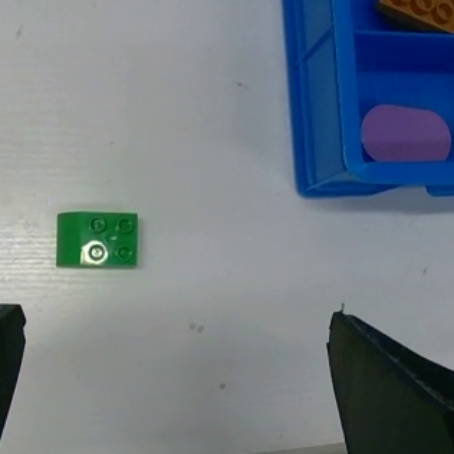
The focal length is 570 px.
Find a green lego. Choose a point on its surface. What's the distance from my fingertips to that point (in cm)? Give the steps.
Where the fingertips would meet: pixel (172, 322), depth ≈ 14.9 cm
Green lego: pixel (98, 240), depth ≈ 33.0 cm
Forward = object depth - fingertip depth = 33.0 - 14.9 = 18.1 cm
Right of the fingertips ≈ -5.0 cm
Down from the fingertips ≈ -2.8 cm
Total distance = √(forward² + right² + down²) = √(18.1² + (-5.0)² + (-2.8)²) = 19.0 cm
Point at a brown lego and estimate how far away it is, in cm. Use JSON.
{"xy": [414, 2], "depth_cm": 36.8}
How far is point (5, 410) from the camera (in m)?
0.138
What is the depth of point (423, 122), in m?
0.354
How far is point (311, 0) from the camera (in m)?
0.334
